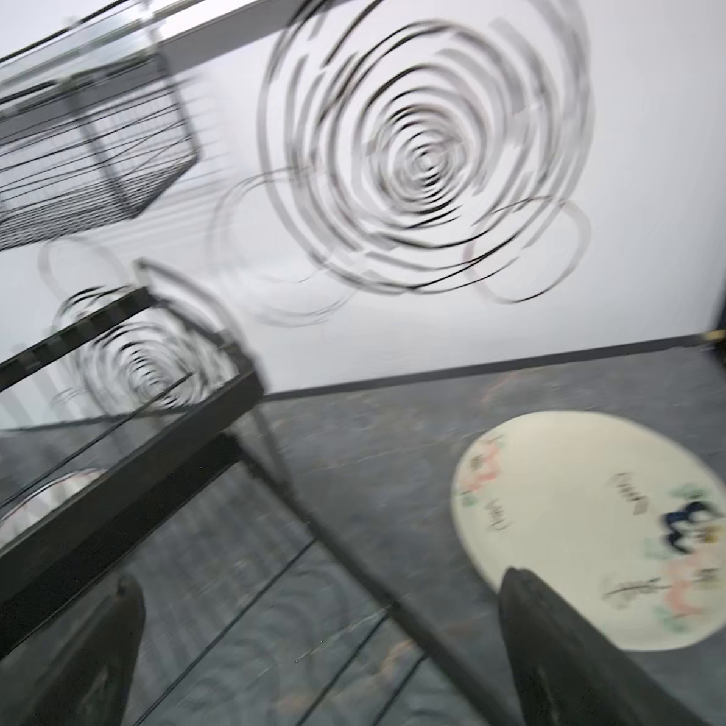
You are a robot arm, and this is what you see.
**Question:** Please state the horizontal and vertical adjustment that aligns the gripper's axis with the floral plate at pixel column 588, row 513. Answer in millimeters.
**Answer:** right by 227 / down by 172

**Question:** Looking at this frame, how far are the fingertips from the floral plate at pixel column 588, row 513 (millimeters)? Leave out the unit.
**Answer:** 340

